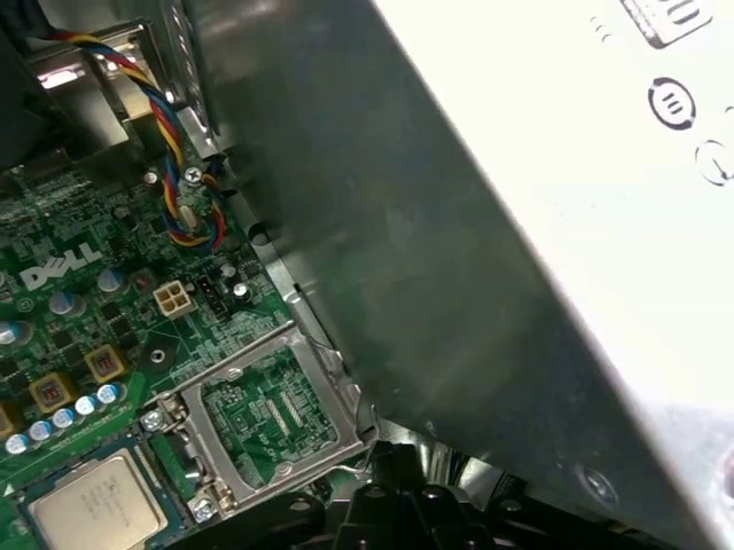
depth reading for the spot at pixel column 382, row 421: 18.6 centimeters
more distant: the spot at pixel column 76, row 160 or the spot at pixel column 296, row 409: The spot at pixel column 296, row 409
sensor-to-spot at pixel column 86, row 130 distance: 14.5 centimeters
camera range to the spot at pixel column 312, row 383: 17.5 centimeters
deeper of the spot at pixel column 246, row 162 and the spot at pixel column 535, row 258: The spot at pixel column 246, row 162
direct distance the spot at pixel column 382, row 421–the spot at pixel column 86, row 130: 15.0 centimeters
